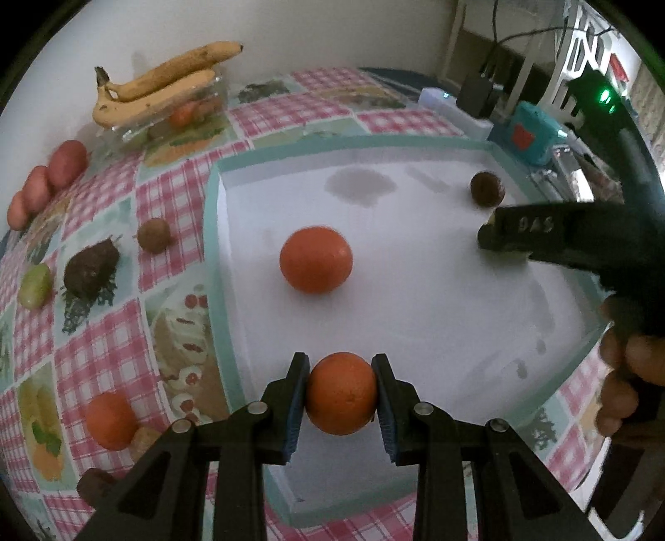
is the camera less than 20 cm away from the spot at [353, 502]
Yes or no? yes
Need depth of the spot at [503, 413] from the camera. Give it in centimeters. 12.8 cm
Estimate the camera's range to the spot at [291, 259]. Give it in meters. 0.130 m
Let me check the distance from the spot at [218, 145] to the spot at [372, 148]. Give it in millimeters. 153 mm
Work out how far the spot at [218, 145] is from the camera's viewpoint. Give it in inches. 8.2 in
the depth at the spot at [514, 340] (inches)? 5.9 in
